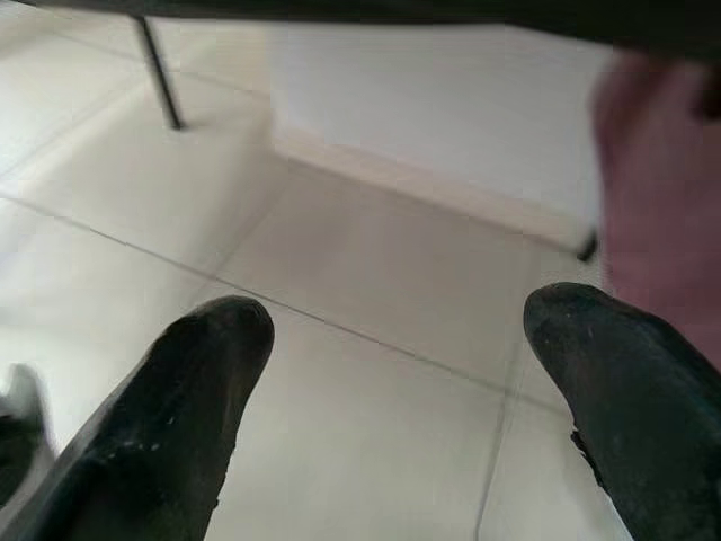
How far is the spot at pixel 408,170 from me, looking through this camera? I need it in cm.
87.8 centimetres

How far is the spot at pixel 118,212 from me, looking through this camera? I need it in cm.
89.1 centimetres

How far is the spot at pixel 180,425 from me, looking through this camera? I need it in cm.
6.3 centimetres

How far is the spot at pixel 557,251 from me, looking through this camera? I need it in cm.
92.3 centimetres

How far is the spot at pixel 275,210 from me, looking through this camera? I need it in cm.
93.0 centimetres

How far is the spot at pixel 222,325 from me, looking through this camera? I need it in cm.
8.0 centimetres

